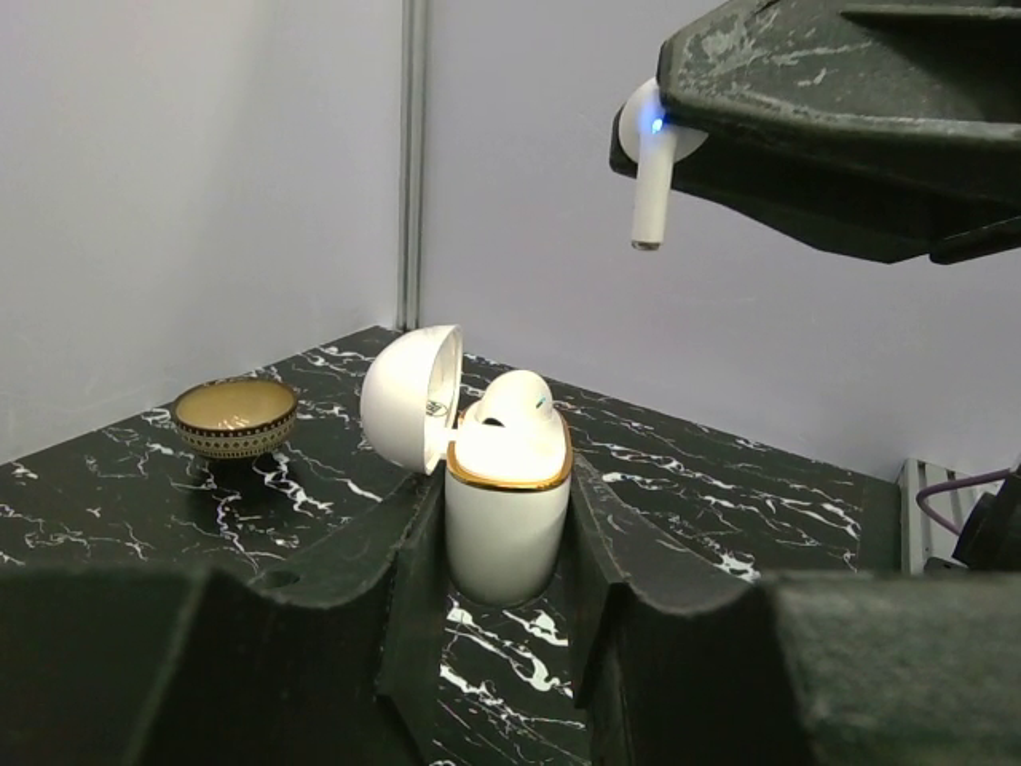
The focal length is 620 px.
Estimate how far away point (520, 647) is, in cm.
43.2
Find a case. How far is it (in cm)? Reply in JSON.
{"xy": [508, 540], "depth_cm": 10.6}
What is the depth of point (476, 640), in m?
0.434
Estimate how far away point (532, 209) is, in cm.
86.0
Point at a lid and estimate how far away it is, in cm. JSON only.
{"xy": [412, 396], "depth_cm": 11.3}
